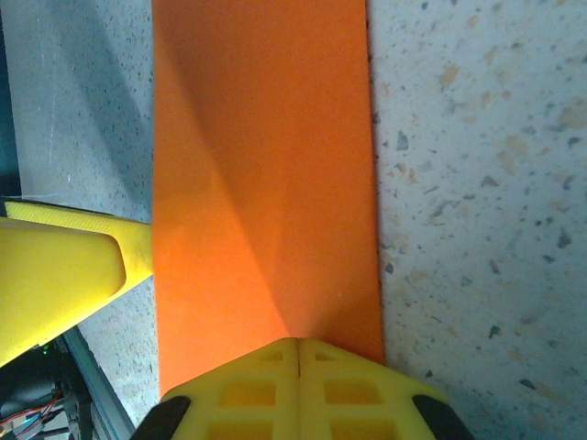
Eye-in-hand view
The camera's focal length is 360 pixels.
(1) Compute the depth of the surface at (3, 234) in camera coordinates. Report lengths in millimeters. Roughly is fine.
Solution: 73
(2) Report the depth value at the surface at (196, 159). Report lengths in millimeters. Roughly is fine.
Solution: 125
(3) What's the as-the-crow-flies distance from the surface at (3, 234) to the surface at (277, 286) in millimeters? Roughly is fine.
Solution: 64
